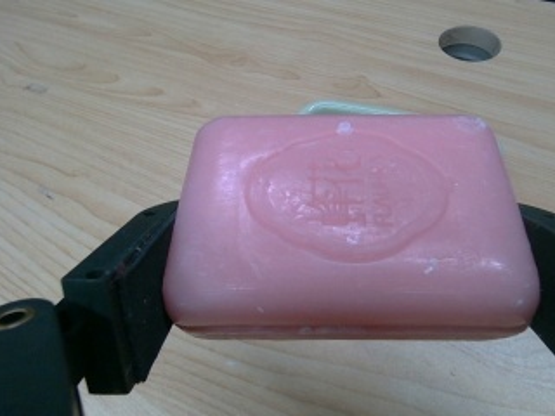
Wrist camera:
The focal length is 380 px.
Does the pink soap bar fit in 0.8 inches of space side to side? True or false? false
